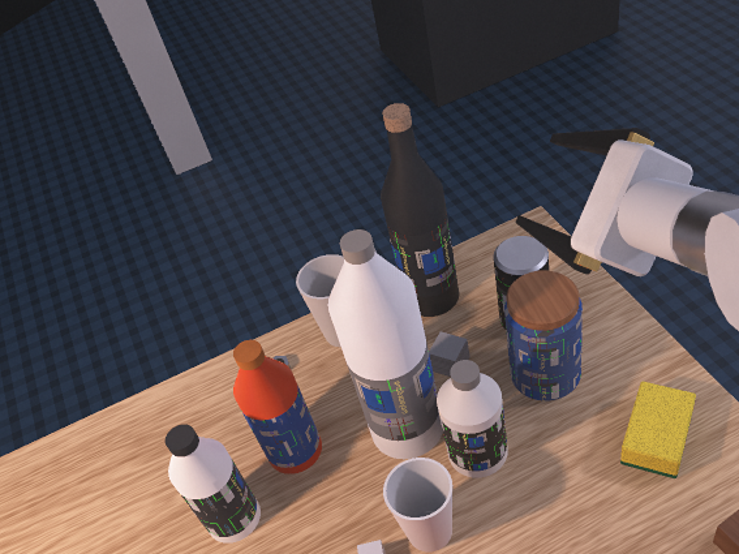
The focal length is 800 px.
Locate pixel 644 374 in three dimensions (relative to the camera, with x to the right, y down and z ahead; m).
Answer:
(0.331, 0.117, 0.945)

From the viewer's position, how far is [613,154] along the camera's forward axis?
53.0cm

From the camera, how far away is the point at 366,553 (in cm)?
82.9

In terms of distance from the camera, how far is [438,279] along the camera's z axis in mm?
1026

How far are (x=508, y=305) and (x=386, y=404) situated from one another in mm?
172

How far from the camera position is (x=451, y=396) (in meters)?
0.822

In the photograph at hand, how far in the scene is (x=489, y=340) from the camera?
40.39 inches

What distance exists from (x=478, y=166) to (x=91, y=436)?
1.609m

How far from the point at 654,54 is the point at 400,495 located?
2235mm

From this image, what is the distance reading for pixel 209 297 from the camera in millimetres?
2221

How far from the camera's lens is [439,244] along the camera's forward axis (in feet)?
3.247

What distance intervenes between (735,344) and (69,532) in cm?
146.3

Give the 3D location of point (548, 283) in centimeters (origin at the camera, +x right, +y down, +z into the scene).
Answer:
(19.8, 0.7, 88.0)

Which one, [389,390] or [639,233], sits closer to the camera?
[639,233]

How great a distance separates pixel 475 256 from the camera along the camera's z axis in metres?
1.136
